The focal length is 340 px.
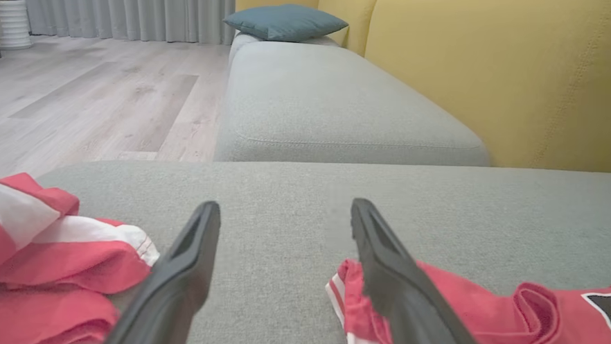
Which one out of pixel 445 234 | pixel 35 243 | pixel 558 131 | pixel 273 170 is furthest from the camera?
pixel 558 131

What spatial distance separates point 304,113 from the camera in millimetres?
700

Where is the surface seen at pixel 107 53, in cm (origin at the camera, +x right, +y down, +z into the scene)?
(-165.9, -99.2, 272.7)

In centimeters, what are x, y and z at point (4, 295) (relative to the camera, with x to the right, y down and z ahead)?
(-20.6, 8.5, 21.0)

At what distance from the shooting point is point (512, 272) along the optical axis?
0.976 ft

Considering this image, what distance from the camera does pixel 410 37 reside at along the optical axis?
3.869ft

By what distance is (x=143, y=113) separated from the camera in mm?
1589

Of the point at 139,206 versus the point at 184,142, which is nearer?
the point at 139,206

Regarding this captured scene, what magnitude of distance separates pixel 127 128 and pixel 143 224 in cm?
129.1

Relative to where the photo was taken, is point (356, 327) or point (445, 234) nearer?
point (356, 327)

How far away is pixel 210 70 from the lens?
8.186 feet

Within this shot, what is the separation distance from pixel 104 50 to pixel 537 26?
3154mm

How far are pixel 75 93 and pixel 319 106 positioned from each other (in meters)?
1.649

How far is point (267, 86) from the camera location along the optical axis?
847 millimetres

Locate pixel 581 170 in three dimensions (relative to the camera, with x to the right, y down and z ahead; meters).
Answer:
(0.537, -0.003, 0.677)

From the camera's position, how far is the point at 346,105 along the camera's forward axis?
2.457 feet

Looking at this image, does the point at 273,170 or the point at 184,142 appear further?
the point at 184,142

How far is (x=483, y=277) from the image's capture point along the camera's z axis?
288mm

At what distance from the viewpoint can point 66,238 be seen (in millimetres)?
237

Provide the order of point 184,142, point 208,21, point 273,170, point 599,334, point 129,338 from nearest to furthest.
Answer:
1. point 129,338
2. point 599,334
3. point 273,170
4. point 184,142
5. point 208,21

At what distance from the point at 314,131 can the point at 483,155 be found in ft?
1.211

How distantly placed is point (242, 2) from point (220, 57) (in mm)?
500

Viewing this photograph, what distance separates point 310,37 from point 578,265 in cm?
160.9
